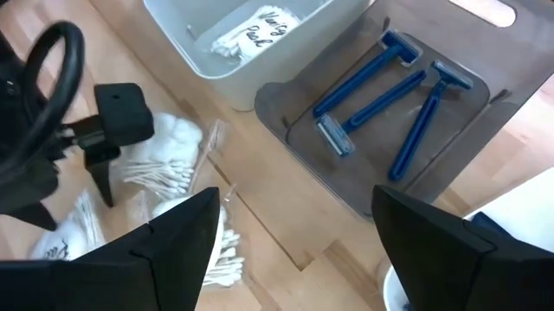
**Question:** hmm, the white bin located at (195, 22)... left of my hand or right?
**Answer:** left

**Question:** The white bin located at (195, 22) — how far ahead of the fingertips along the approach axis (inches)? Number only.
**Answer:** 10.1

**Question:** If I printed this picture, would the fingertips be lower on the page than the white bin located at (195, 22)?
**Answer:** yes

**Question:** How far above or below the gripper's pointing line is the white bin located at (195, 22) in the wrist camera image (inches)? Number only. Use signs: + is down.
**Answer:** -3.3

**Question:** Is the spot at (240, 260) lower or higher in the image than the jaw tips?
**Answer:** lower

